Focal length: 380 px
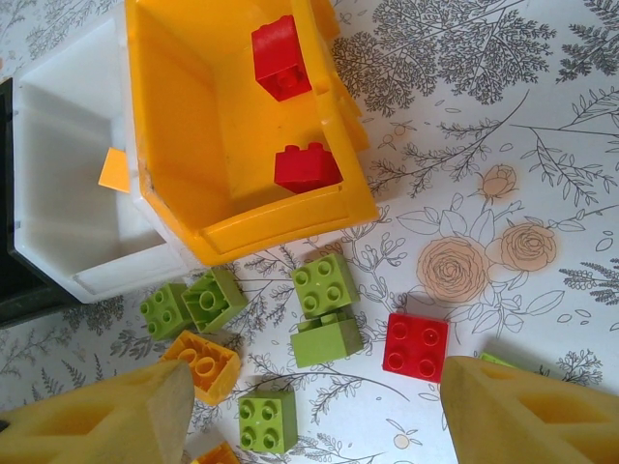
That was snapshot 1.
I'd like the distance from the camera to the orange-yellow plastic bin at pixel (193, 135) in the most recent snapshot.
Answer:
25.9 cm
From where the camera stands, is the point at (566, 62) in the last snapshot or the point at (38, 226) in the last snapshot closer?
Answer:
the point at (566, 62) in the last snapshot
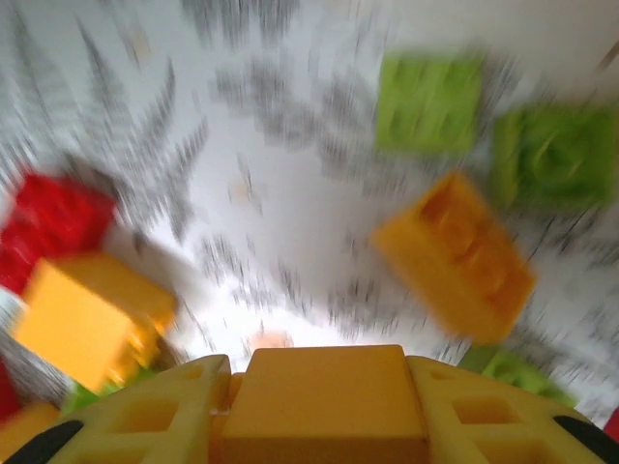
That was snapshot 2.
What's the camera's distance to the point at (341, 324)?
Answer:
15.2 cm
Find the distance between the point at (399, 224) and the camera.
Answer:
11.4 cm
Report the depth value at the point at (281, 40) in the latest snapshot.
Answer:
14.7 cm
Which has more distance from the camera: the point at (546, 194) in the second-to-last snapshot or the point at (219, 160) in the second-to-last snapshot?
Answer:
the point at (219, 160) in the second-to-last snapshot
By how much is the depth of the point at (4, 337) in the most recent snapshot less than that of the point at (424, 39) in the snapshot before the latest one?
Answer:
7.2 cm
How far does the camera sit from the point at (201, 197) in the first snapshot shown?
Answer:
24.8 cm
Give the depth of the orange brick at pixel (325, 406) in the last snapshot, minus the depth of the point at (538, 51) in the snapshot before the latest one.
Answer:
-14.8 cm
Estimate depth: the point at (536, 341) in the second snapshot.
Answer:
14.4 cm
